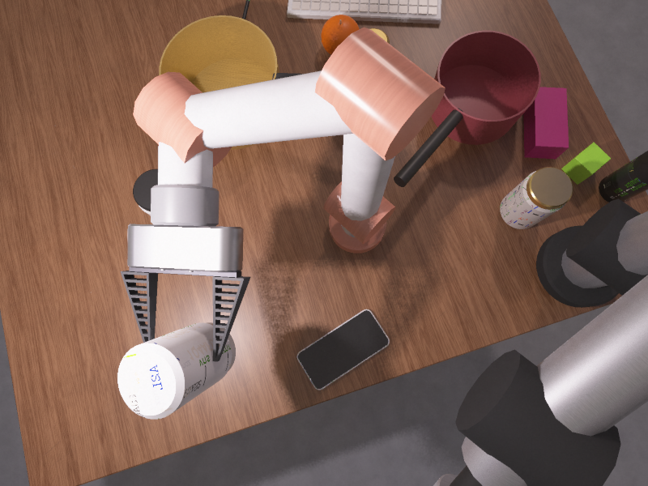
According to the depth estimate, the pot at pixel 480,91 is 855 mm from the camera.
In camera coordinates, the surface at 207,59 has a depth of 873 mm.
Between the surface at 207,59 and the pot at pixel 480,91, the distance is 522 mm.
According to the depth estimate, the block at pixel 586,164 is 768 mm from the camera.
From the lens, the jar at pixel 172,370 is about 440 mm away.
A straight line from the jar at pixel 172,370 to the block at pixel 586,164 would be 721 mm long.
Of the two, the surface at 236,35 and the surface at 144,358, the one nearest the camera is the surface at 144,358.
